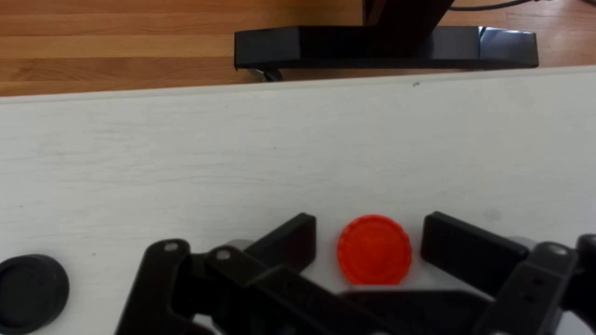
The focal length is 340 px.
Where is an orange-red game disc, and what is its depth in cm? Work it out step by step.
Pixel: (373, 247)
Edge pixels: (337, 249), (411, 249)
Apparent span = 411 - 337 = 74 px
Actual span ≈ 3.2 cm
Depth = focal length × actual span / apparent span = 340 × 3.2 / 74 = 14.7 cm
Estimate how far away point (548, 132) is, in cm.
16.0
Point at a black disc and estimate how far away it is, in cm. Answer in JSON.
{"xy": [34, 279], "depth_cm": 14.2}
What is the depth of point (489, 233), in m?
0.127
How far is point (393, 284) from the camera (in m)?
0.145
